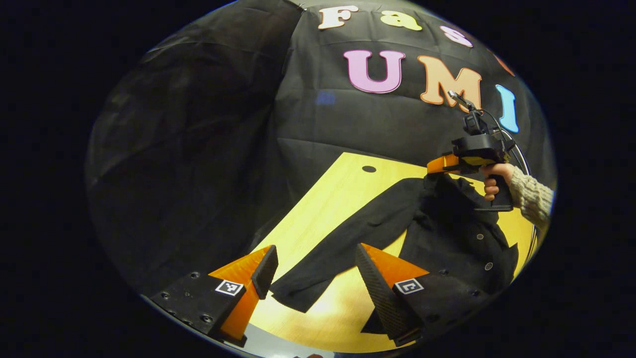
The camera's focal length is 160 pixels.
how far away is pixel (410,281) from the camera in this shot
6.0 centimeters.
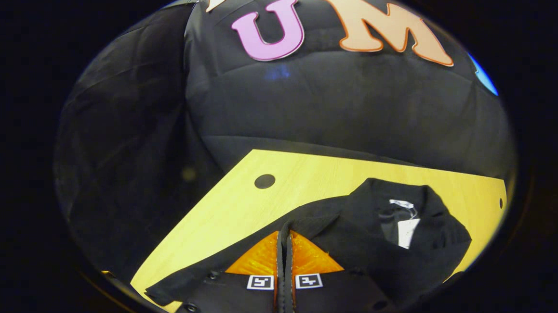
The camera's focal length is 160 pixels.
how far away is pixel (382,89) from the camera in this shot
31.2 centimeters.
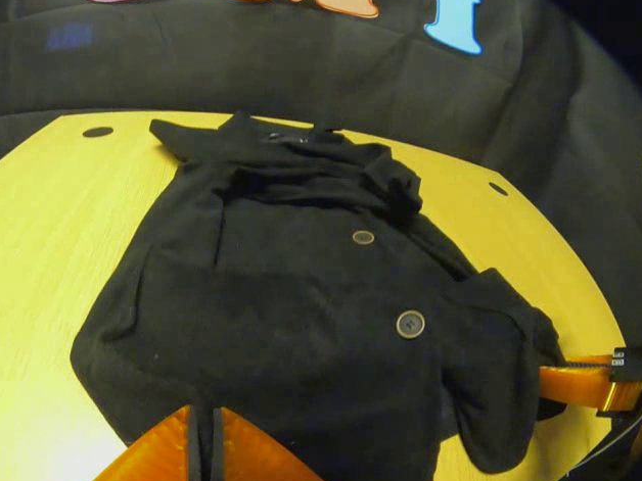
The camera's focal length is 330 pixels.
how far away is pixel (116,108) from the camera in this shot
56.4 centimeters.
